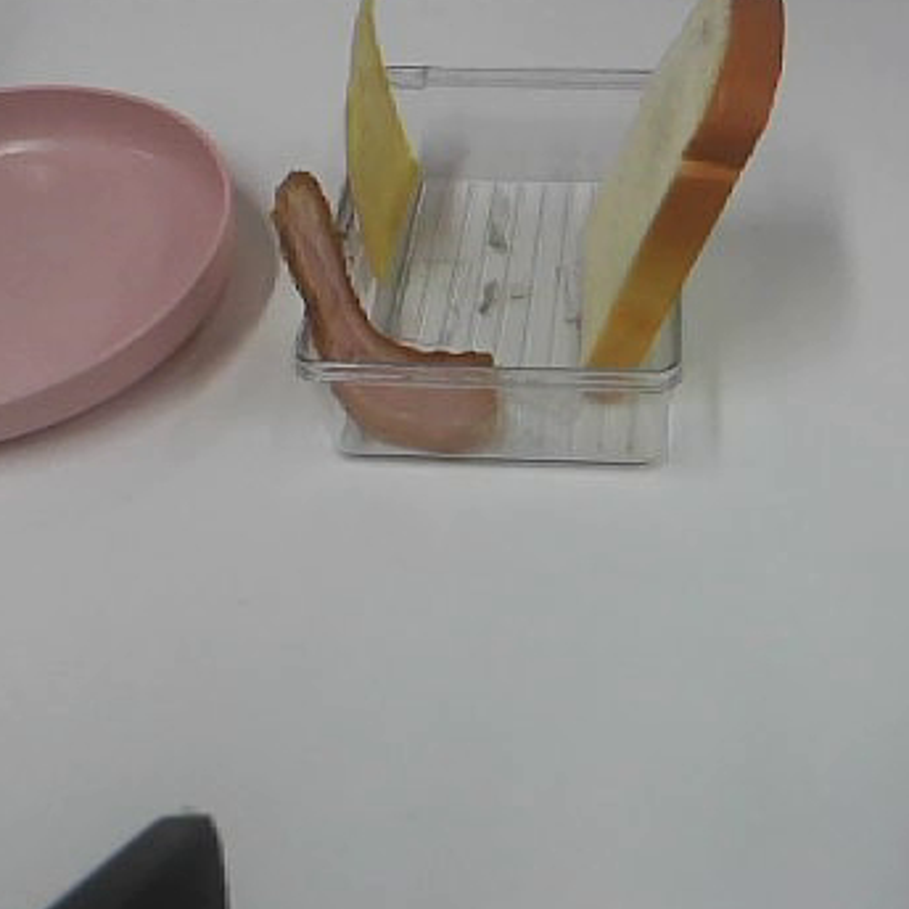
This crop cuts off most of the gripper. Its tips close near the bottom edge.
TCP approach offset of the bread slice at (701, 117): 334 mm.
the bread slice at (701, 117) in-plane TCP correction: 46 mm right; 50 mm up.
